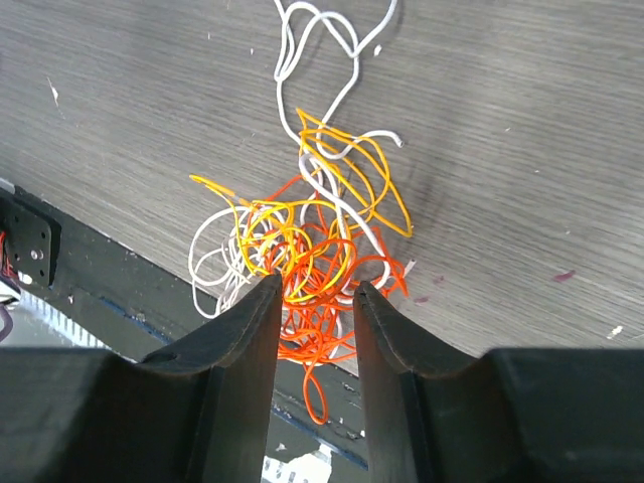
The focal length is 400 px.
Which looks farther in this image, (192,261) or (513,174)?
(192,261)

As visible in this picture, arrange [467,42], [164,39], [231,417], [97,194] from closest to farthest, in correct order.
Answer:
[231,417], [467,42], [164,39], [97,194]

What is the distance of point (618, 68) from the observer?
0.551ft

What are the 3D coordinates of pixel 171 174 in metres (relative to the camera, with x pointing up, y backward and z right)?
(0.049, -0.288, -0.111)

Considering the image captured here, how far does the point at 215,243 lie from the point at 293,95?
118 mm

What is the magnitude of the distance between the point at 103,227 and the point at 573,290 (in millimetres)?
343

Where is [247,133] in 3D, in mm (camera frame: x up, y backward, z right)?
(69, -253, -49)

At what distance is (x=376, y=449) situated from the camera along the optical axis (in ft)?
0.28

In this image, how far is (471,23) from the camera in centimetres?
18.7

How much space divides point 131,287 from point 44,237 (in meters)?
0.11

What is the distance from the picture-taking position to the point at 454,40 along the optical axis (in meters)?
0.19

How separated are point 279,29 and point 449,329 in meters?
0.20

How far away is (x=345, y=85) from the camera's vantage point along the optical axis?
0.22 m

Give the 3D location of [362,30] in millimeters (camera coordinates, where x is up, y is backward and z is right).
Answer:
(113, -210, 21)

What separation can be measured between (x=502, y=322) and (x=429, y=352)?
15.2cm

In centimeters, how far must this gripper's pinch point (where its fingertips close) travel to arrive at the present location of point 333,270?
8.3

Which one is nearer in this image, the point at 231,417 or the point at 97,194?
the point at 231,417

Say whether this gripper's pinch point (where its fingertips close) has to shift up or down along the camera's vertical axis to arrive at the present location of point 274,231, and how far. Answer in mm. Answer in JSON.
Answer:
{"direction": "up", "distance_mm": 24}

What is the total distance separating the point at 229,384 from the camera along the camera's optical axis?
2.70 inches

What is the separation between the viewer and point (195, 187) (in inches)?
11.06

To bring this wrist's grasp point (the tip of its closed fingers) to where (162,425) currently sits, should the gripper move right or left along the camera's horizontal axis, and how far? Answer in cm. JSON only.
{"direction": "left", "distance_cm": 1.7}

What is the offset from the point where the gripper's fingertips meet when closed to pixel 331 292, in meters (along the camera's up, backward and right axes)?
(-0.011, -0.073, 0.007)

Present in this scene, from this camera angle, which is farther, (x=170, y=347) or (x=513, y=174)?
(x=513, y=174)

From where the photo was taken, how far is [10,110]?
354 mm

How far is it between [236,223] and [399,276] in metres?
0.11

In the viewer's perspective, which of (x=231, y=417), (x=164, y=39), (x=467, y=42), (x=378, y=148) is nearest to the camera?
(x=231, y=417)

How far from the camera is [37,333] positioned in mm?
410
